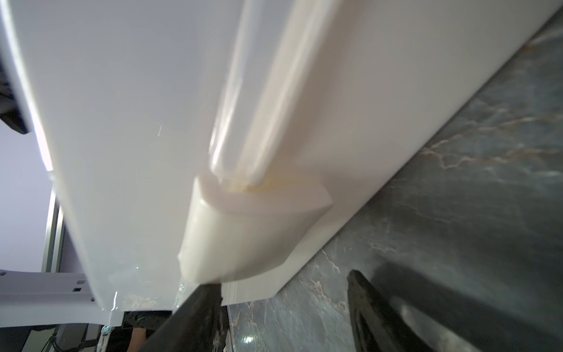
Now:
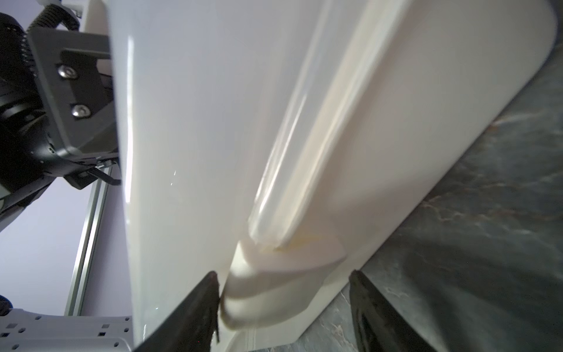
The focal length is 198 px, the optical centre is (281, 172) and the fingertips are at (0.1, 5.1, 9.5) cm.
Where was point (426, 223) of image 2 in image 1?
[425, 172]
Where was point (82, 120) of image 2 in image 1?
out of view
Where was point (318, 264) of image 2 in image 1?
[301, 210]
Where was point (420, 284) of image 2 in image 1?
[410, 238]
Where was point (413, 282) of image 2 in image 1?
[403, 236]
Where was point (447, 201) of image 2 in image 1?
[454, 145]
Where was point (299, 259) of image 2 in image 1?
[277, 204]
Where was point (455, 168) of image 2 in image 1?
[470, 105]
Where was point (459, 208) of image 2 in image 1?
[468, 152]
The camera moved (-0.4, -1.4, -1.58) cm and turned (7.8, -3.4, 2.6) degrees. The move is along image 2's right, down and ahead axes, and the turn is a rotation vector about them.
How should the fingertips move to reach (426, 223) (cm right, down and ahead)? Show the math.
In image 1: (425, 172)
Lens distortion: small, but non-square pixels can throw off triangulation
Estimated depth ≈ 9.1 cm
Right of the camera = (x - centre x) × depth / focal length = (426 - 281) × 9.1 / 198 = 6.7 cm
Down from the camera = (y - centre y) × depth / focal length = (223 - 172) × 9.1 / 198 = 2.3 cm
Offset = (right, down, depth) - fingertips = (6.7, 2.3, 9.1) - (0.1, 5.1, 9.5) = (6.6, -2.8, -0.4) cm
Is that point where the fingertips would close? no
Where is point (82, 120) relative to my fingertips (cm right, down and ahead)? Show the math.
In image 1: out of view, so can't triangulate
Estimated depth ≈ 10.4 cm
Right of the camera ≈ -10.5 cm
Down from the camera ≈ -2.5 cm
Offset = (right, down, depth) - fingertips = (-10.5, -2.5, 10.4) - (0.1, 5.1, 9.5) = (-10.6, -7.6, 0.9) cm
Is that point where the fingertips would close? no
